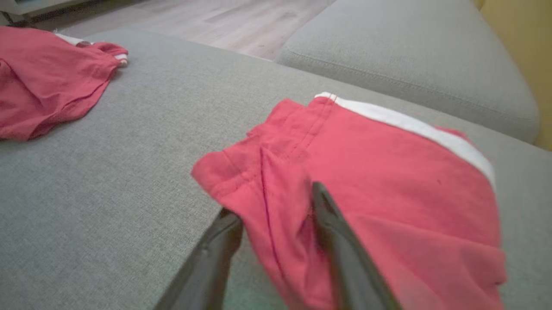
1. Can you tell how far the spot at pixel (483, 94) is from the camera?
14.6 inches.
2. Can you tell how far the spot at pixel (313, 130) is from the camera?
6.0 inches.
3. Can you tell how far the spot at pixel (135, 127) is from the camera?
8.2 inches.
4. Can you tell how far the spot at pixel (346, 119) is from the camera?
6.3 inches.
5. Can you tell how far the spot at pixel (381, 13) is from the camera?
21.4 inches.
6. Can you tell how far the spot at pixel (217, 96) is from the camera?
9.7 inches.
